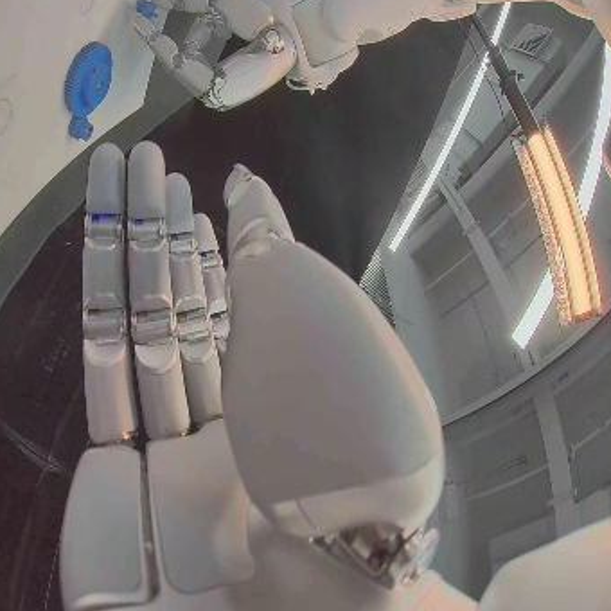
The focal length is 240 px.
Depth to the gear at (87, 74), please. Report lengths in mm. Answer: About 114 millimeters.
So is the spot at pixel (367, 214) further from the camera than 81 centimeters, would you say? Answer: Yes.
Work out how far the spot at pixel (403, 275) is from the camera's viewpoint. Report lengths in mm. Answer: About 2399 millimeters.
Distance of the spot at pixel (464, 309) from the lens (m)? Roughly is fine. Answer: About 2.29 meters.
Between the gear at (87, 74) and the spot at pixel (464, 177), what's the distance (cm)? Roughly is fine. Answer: About 338 centimeters.
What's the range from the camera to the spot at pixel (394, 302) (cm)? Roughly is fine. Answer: About 196 centimeters.
